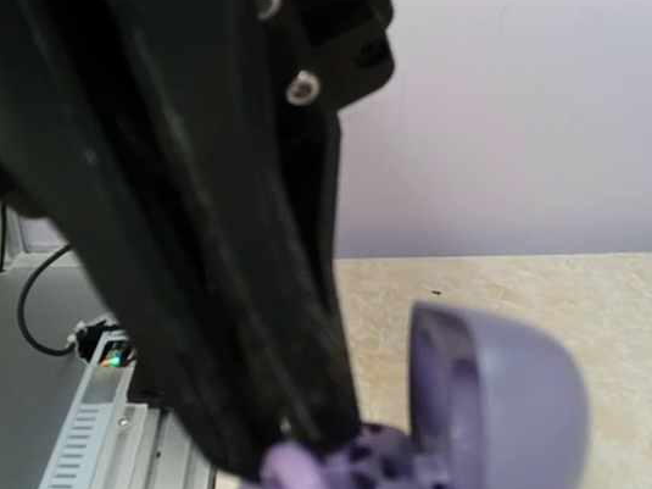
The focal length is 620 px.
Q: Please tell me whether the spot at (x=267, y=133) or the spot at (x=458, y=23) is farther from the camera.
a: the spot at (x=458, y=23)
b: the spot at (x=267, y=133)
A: a
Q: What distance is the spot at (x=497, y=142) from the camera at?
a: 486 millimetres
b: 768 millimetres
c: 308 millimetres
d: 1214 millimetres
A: b
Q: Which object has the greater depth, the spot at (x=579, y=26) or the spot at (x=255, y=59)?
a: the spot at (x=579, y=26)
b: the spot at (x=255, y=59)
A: a
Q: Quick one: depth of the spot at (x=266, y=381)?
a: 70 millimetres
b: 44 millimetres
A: a
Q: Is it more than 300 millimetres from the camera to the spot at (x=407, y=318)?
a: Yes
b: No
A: a
